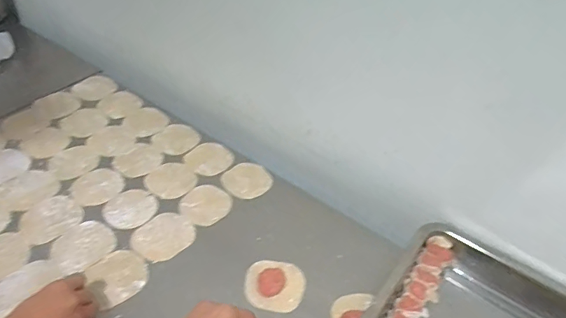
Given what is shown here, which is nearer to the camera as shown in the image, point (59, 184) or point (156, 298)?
point (156, 298)

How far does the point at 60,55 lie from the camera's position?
3.202 ft

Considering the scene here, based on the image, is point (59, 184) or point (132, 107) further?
point (132, 107)

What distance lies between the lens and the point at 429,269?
0.618 metres

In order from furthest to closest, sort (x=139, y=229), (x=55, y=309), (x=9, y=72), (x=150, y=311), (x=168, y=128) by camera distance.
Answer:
(x=9, y=72)
(x=168, y=128)
(x=139, y=229)
(x=150, y=311)
(x=55, y=309)

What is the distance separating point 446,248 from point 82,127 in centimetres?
64.7

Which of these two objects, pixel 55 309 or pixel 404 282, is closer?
pixel 55 309

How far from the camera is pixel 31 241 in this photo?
0.639 m

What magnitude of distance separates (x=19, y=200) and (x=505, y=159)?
747mm

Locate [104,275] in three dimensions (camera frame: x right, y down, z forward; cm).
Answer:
(-24.2, 15.8, 60.9)

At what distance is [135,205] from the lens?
69.3 centimetres

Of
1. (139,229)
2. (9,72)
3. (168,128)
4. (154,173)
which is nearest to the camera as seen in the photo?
(139,229)

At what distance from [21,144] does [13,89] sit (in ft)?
0.750

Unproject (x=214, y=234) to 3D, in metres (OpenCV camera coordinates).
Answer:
(-0.103, 0.113, 0.672)

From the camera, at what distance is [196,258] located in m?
0.639

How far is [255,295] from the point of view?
0.604 metres

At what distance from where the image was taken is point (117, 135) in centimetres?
80.8

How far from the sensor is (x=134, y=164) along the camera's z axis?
761 millimetres

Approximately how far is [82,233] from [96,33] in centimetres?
77.4

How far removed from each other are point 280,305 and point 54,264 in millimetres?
316

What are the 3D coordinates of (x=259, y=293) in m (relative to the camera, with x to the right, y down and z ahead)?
(-0.031, 0.181, 0.606)

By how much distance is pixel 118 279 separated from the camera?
609 millimetres
